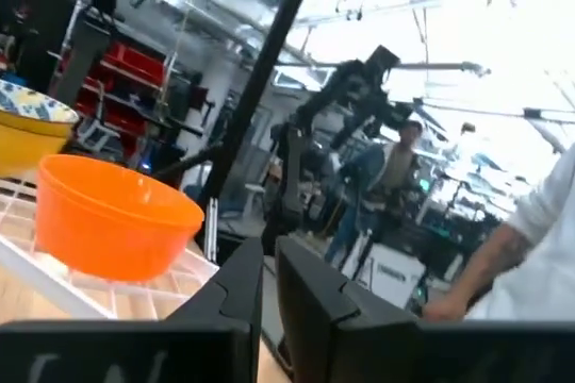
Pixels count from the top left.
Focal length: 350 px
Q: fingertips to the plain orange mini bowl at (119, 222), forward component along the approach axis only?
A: 8.5cm.
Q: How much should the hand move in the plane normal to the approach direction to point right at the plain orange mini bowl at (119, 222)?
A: 8.0cm to the left, 2.8cm down.
